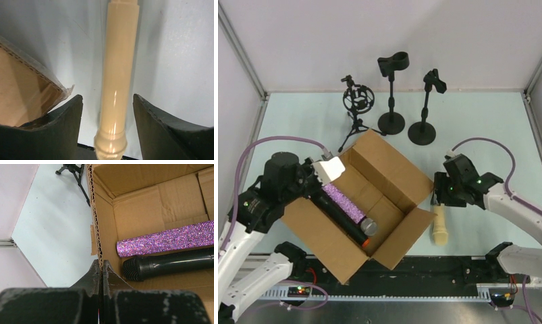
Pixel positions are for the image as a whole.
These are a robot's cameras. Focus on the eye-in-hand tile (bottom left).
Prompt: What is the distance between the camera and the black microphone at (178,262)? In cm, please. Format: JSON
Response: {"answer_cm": 24.8}

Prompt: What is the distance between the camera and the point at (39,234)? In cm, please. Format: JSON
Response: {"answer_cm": 54.7}

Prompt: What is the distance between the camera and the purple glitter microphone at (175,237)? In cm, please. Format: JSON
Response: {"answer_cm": 25.0}

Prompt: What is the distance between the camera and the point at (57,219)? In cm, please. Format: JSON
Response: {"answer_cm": 49.8}

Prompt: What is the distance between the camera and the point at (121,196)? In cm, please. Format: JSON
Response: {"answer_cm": 31.8}

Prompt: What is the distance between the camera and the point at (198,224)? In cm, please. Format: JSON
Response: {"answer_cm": 24.1}

